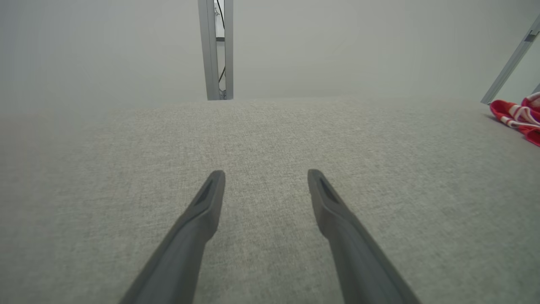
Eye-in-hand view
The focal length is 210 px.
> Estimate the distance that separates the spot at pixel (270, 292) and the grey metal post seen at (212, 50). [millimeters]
523
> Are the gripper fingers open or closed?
The gripper fingers are open.
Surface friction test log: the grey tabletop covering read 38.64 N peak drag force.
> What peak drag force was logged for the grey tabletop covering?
38.64 N
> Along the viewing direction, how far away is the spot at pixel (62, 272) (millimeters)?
88
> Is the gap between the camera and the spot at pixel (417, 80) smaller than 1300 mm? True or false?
true
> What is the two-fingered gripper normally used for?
It's used for grasping and holding objects so a robot can move them.
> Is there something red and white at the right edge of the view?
Yes, there is.
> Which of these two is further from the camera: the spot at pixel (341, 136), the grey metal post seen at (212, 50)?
grey metal post seen at (212, 50)
